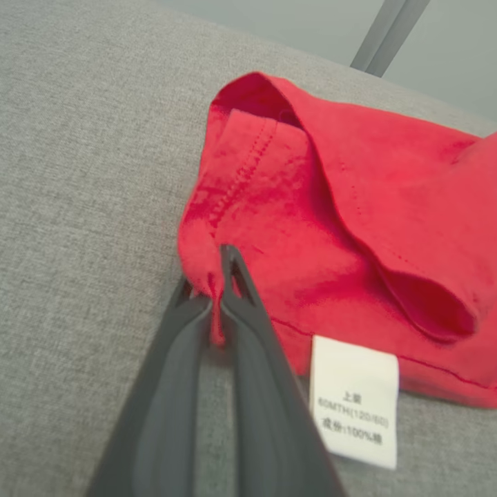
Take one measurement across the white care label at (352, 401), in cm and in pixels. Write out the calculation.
Actual span ≈ 3.2 cm
Edge pixels: (352, 459), (354, 344)
Span in pixels = √((354 − 352)² + (459 − 344)²) = 115 px
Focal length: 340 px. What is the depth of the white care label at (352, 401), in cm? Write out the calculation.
Depth = focal length × actual span ÷ span in pixels = 340 × 3.2 ÷ 115 = 9.5 cm
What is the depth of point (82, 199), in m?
0.130
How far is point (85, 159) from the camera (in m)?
0.143
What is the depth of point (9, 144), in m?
0.139
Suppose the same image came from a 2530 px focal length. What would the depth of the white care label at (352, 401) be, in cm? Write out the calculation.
Depth = focal length × actual span ÷ span in pixels = 2530 × 3.2 ÷ 115 = 70.4 cm
